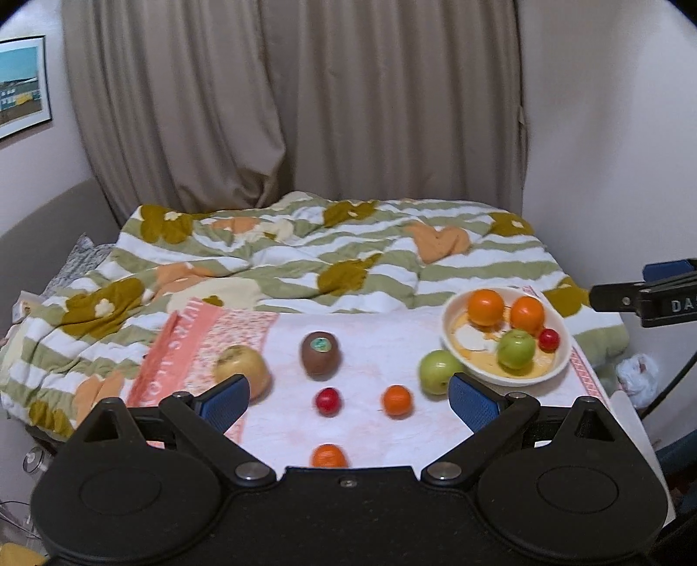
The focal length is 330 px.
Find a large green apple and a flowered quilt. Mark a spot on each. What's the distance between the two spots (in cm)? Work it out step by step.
Large green apple: pixel (436, 368), depth: about 36.3 cm
Flowered quilt: pixel (310, 254), depth: about 105.1 cm
Difference in the image plane: about 32.7 cm
Depth difference = 105.1 - 36.3 = 68.8 cm
Distance = sqrt(difference in the image plane^2 + depth difference^2) = sqrt(32.7^2 + 68.8^2) = 76.2 cm
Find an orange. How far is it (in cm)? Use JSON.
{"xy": [485, 305], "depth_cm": 44.2}
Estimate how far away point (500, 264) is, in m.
0.92
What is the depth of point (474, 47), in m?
1.01
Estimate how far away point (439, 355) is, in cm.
37.3
